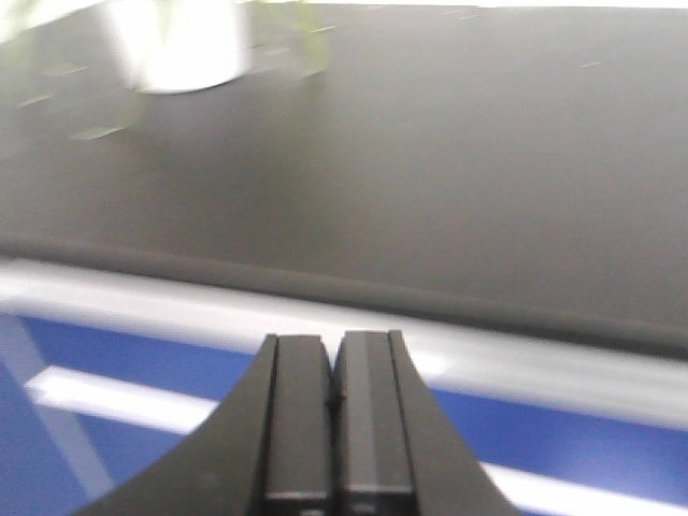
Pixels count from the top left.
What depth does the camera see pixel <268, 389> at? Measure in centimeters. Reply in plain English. It's 9.5 cm away.
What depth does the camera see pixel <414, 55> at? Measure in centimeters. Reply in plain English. It's 66.6 cm away.
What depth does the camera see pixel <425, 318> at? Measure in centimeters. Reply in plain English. It's 31.2 cm away.
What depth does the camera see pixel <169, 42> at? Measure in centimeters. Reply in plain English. It's 56.9 cm away.
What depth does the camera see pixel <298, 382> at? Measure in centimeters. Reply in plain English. It's 10.0 cm away.
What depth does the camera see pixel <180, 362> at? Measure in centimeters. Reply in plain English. It's 43.8 cm away.
